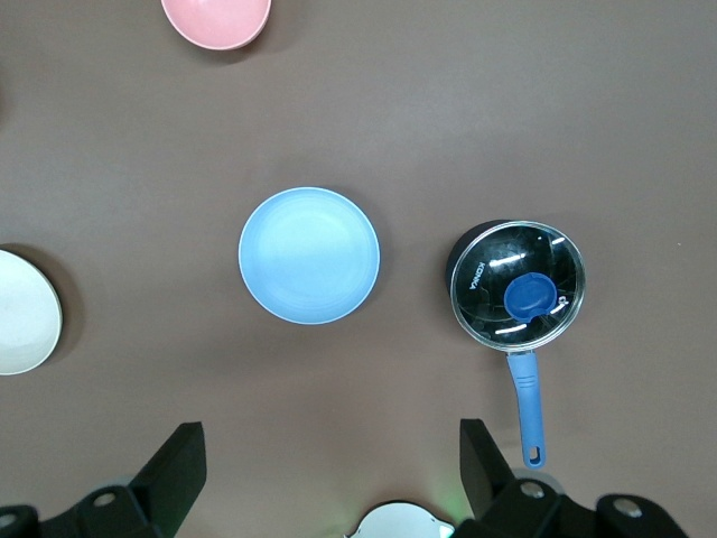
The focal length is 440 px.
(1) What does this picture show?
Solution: A robot's dark gripper fingers are seen over a grey-brown surface holding a blue plate, a lidded pan with a blue handle, and partly visible pink and white dishes.
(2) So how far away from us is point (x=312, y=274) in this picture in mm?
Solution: 632
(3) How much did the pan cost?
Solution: The photo doesn't show a price, so I can't tell.
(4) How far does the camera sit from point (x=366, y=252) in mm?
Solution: 622
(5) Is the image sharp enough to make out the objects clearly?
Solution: Yes, the objects are in focus and easy to make out.
